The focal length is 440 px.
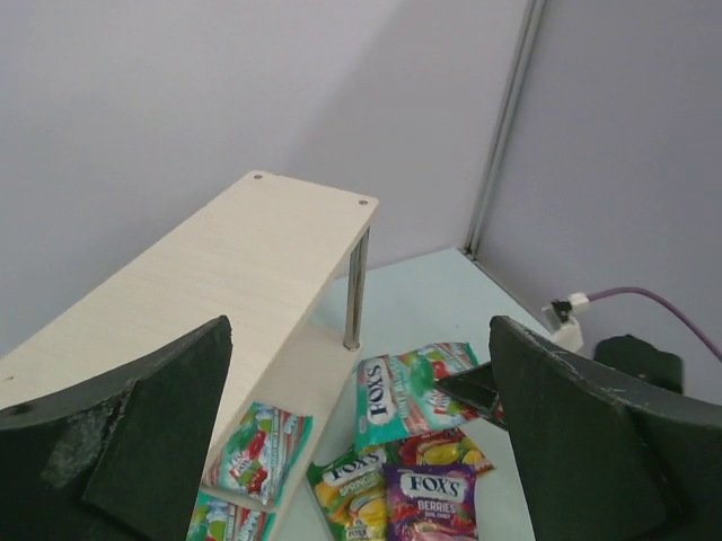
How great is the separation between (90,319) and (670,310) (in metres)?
0.864

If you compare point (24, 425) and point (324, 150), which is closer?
point (24, 425)

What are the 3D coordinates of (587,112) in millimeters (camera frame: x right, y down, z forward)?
(410, -299, 806)

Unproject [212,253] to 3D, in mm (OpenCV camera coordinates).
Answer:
(-166, -23, 480)

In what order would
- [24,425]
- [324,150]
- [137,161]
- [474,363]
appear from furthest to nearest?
[324,150]
[137,161]
[474,363]
[24,425]

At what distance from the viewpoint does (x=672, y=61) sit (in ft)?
2.184

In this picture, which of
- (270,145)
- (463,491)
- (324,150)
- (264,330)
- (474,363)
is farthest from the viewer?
(324,150)

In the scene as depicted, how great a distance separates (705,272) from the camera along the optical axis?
27.54 inches

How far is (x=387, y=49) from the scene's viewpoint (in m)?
0.744

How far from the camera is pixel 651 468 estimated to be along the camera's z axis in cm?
6.5

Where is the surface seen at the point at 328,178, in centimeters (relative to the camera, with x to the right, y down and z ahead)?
(-6.9, -18.2, 84.1)

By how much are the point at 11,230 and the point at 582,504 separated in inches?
30.69

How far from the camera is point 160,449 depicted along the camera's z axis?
3.84 inches

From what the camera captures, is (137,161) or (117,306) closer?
(117,306)

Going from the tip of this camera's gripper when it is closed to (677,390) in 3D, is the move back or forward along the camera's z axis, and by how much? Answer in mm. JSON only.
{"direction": "forward", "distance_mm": 202}

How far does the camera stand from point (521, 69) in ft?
2.922

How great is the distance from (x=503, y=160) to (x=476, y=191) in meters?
0.096

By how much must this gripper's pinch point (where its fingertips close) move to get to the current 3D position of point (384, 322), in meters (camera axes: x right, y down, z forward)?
(0.041, 0.083, 0.757)

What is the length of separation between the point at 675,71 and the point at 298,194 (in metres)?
0.603

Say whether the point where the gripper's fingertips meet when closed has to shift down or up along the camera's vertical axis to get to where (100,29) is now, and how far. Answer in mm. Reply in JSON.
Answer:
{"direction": "up", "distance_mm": 323}

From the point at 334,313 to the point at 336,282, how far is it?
0.332 feet

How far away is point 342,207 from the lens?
1.891ft

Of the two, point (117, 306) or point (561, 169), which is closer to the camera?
point (117, 306)

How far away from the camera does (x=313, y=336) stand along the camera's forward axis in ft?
2.543

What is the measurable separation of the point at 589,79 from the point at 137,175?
0.787 m

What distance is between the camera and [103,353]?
36.2 centimetres

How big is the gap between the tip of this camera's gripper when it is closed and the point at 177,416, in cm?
6.4
